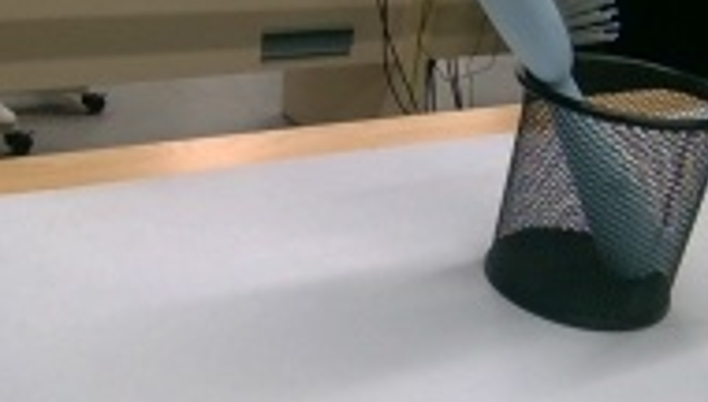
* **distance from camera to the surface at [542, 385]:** 322 mm
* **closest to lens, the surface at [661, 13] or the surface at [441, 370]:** the surface at [441, 370]
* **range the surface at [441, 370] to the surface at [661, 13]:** 1422 mm
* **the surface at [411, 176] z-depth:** 493 mm
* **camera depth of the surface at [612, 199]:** 337 mm
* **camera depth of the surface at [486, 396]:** 311 mm
